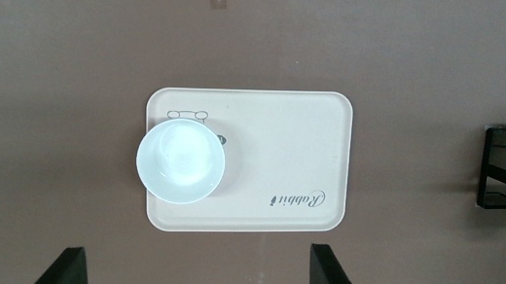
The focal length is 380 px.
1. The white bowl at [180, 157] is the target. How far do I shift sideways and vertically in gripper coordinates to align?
5.4 cm to the left, 4.0 cm down
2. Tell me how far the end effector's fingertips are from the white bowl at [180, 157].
39.1 cm
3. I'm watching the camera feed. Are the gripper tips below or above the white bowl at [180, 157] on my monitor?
below
